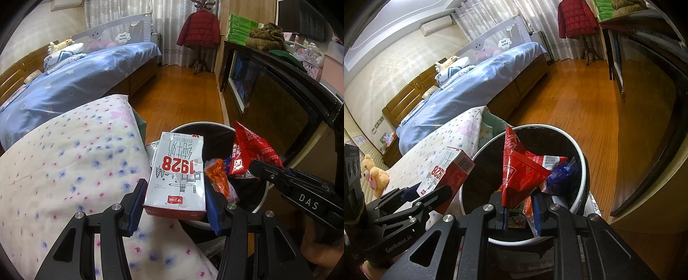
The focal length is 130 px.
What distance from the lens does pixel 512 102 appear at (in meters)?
1.111

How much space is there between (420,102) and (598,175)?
2.661 meters

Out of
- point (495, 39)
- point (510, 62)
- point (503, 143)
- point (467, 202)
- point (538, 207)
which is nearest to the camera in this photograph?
point (538, 207)

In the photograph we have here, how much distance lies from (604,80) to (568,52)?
1148mm

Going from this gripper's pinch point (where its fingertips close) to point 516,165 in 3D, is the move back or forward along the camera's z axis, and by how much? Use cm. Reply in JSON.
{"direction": "back", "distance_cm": 3.1}

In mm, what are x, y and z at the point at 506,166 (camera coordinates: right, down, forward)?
(-9, 13, 96)

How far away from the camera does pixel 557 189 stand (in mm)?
211

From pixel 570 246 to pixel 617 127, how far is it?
3.014 feet

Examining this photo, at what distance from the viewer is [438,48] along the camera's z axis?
1859mm

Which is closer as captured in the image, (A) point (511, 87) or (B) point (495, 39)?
(A) point (511, 87)

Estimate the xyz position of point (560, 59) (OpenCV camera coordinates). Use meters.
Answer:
(0.750, -1.607, 1.911)

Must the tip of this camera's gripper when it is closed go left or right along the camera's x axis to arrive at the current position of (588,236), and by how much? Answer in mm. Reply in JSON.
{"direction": "right", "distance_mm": 39}

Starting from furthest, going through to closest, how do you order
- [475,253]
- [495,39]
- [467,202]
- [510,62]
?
[495,39] > [510,62] > [467,202] > [475,253]

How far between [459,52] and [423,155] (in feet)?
8.359

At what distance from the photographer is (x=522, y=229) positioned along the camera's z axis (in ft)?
0.755

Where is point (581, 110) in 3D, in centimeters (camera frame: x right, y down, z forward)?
(48.4, -29.1, 91.1)

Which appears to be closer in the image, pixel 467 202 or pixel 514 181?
pixel 514 181

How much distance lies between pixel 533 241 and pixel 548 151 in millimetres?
168

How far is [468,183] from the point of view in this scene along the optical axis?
0.225 metres

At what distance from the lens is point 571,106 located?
98.7 cm

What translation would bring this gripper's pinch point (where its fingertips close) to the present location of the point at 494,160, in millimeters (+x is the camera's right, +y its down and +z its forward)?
(-50, -11, 144)

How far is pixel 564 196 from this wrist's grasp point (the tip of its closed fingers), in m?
0.130

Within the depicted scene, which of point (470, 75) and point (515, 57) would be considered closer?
point (470, 75)

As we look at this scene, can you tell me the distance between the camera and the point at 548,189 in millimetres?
215

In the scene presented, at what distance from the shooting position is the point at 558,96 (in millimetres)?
1131

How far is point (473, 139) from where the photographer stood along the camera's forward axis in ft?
0.986

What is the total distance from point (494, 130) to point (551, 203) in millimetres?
393
